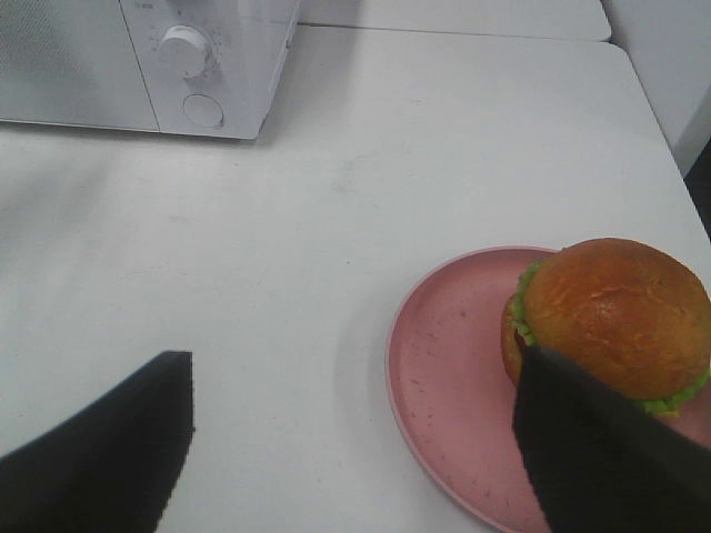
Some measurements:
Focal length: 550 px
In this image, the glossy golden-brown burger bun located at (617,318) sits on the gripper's right.
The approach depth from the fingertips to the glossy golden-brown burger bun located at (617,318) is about 15.7 centimetres.
